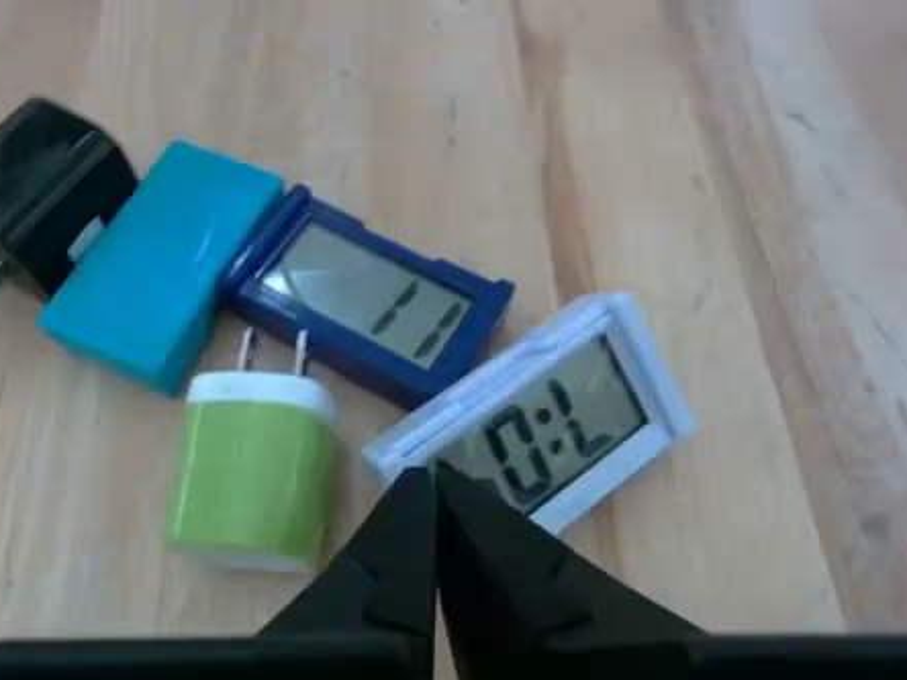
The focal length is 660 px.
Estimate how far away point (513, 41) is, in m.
0.216
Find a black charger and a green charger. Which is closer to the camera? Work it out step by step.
Black charger: at (25, 184), depth ~ 15.7 cm
Green charger: at (252, 470), depth ~ 12.6 cm
Compare the depths: 12.6 < 15.7
Closer to the camera: green charger
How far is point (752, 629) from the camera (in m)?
0.137
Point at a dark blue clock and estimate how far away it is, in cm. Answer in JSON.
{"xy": [362, 307], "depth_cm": 15.8}
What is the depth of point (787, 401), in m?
0.158
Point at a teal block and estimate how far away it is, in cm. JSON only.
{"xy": [160, 266], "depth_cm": 16.3}
